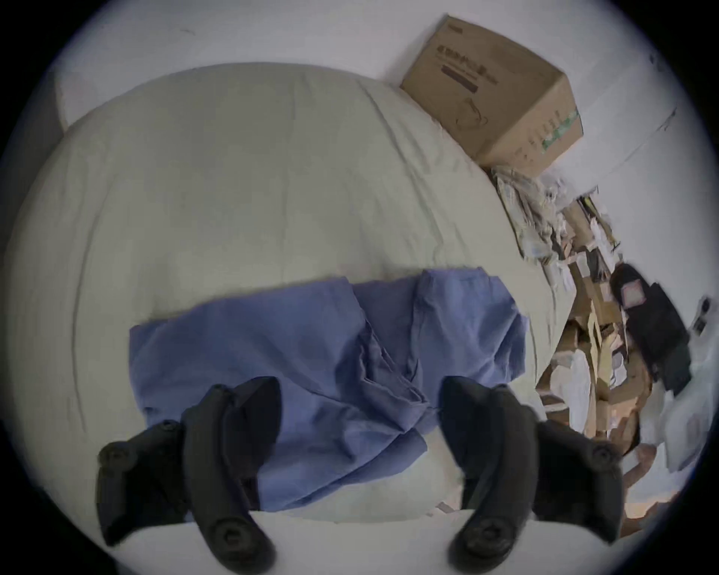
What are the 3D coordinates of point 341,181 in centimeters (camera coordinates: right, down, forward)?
(-2.5, -14.5, 26.6)

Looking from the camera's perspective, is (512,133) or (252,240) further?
(512,133)

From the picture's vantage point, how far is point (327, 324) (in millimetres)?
179

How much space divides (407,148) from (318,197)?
0.284 meters

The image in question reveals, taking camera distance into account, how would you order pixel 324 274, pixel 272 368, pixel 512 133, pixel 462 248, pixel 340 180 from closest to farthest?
pixel 272 368, pixel 324 274, pixel 340 180, pixel 462 248, pixel 512 133

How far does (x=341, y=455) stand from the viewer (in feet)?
0.467

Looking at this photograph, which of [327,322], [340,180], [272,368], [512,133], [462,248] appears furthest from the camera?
[512,133]

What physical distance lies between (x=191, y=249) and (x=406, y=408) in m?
0.244

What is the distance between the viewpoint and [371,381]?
17.1cm

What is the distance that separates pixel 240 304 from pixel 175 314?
0.065 m

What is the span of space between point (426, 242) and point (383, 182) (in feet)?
0.376

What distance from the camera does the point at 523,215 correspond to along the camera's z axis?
1.638 ft

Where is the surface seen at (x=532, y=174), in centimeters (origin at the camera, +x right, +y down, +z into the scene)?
(81.2, -53.8, 68.9)

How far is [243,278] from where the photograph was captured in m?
0.175

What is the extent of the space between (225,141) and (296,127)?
0.123 metres

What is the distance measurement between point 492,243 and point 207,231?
47.6cm

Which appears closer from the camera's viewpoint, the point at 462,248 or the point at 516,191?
the point at 462,248

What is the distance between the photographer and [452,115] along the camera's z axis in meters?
0.574

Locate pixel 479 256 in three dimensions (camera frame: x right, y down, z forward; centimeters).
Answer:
(21.1, -5.7, 33.5)

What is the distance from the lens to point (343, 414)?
159 millimetres

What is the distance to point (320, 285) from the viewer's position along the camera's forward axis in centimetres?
19.2

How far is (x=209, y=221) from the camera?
0.583ft

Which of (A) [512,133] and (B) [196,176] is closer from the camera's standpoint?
(B) [196,176]
